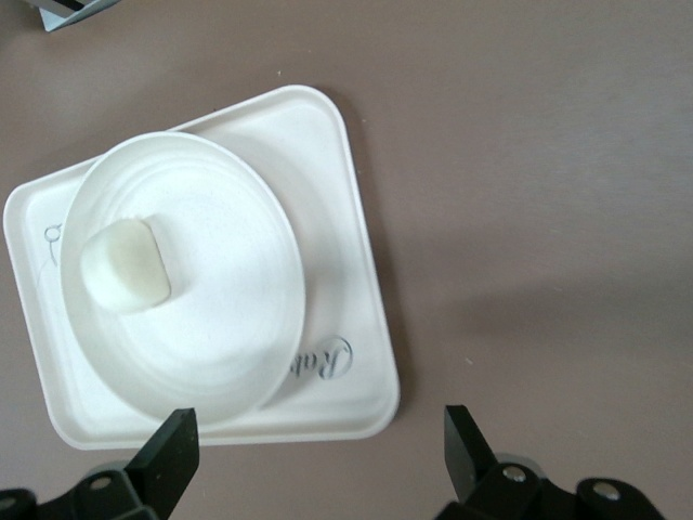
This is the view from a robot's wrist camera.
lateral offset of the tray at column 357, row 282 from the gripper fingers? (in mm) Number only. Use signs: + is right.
17
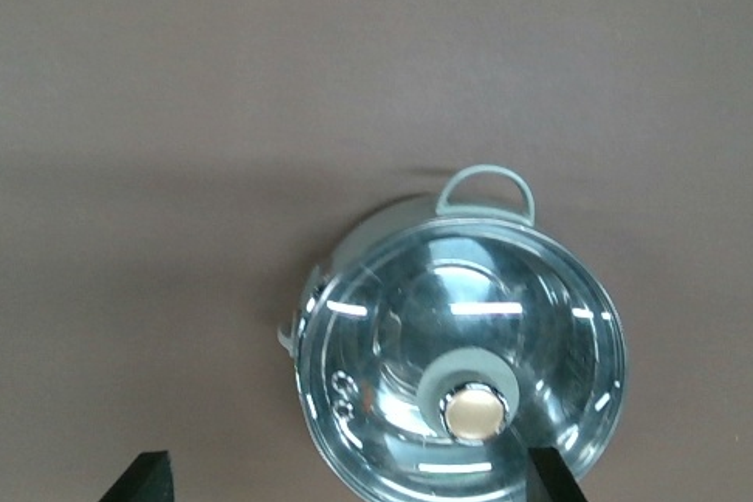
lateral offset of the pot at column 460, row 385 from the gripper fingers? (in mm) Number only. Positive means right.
59
